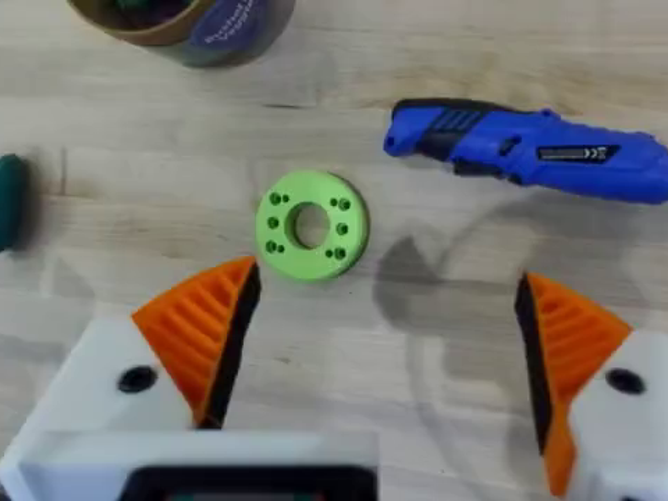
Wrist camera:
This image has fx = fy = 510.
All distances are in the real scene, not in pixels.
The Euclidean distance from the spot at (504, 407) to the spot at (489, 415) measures 0.5 in.
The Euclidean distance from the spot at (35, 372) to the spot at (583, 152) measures 20.3 in.
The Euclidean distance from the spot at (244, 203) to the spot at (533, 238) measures 9.4 in.
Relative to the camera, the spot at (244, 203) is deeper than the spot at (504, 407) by 2.3 in.
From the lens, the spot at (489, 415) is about 15.2 in away.
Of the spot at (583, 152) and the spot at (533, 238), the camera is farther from the spot at (533, 238).
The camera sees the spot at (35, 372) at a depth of 19.9 in.
